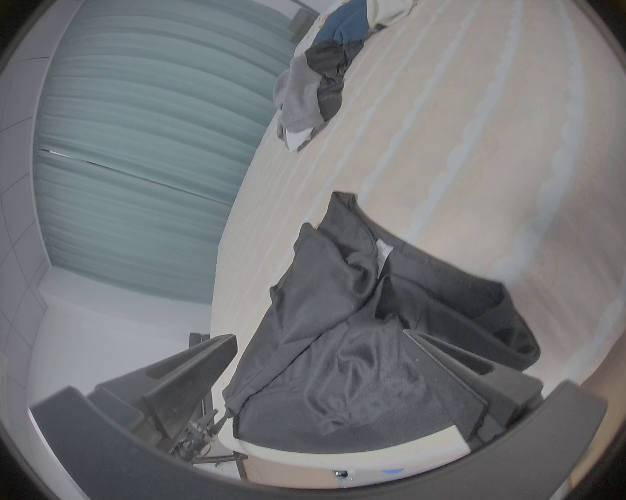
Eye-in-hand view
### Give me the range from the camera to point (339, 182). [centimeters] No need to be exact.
23 centimeters.

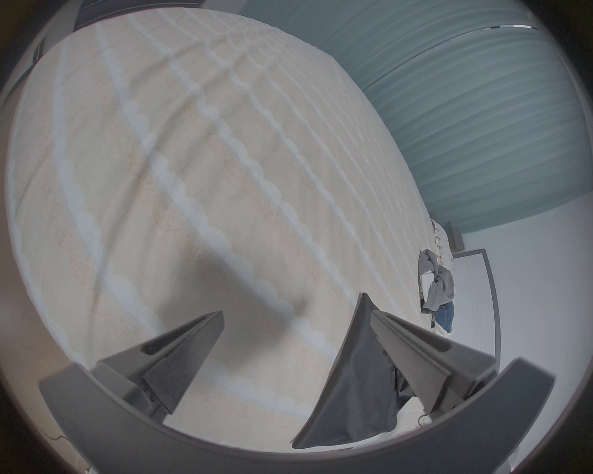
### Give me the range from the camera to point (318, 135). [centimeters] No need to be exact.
25 centimeters.

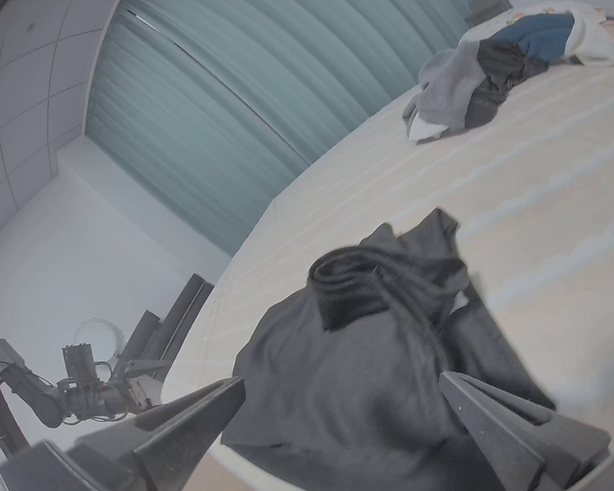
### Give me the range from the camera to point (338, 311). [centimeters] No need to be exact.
16 centimeters.

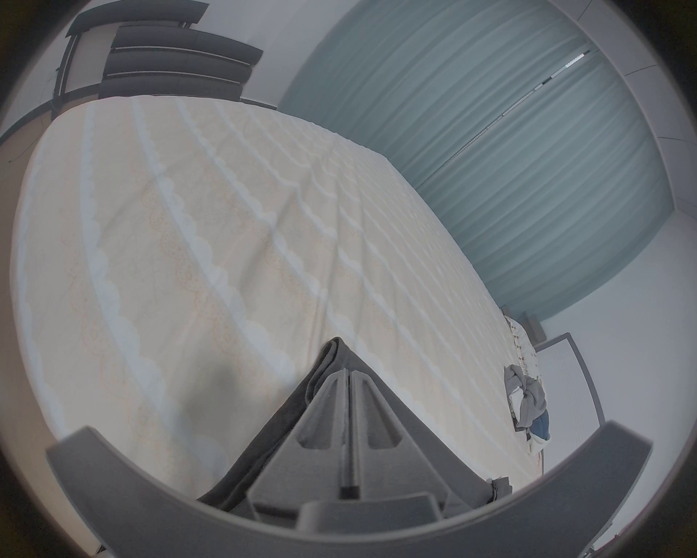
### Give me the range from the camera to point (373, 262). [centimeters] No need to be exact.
28 centimeters.

